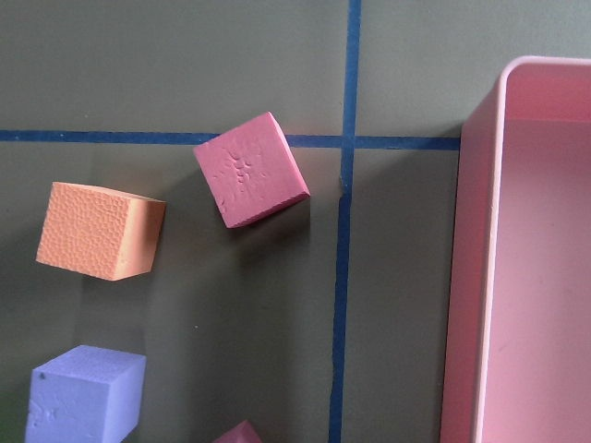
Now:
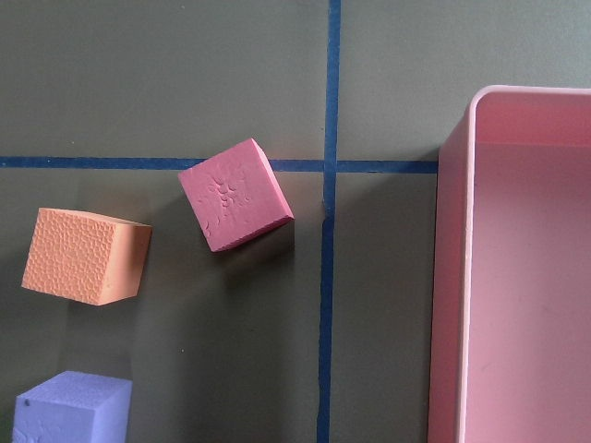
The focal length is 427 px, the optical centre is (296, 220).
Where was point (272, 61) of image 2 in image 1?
[290, 32]
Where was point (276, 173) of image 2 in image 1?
[292, 148]
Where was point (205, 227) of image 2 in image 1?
[220, 203]
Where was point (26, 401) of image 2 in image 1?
[41, 375]
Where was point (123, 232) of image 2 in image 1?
[137, 207]
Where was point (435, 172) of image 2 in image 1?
[457, 149]
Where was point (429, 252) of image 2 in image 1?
[449, 232]
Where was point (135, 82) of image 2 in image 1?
[148, 54]
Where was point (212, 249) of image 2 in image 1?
[228, 225]
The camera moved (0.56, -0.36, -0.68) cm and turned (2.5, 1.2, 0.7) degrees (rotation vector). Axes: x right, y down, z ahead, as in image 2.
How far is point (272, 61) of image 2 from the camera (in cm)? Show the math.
Match in image 1: (290, 32)
Lens distortion: small
With the camera's turn undone = (290, 32) rotated by (-2.5, -1.2, -0.7) degrees = (279, 54)
Disparity in x = 279 − 272 = 7 px, too small to triangulate
Depth by eye ≈ 36.2 cm
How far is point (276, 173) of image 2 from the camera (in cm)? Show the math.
Match in image 1: (292, 148)
Lens distortion: small
With the camera's turn undone = (292, 148) rotated by (-2.5, -1.2, -0.7) degrees = (282, 167)
Disparity in x = 282 − 276 = 6 px, too small to triangulate
Depth by eye ≈ 35.8 cm
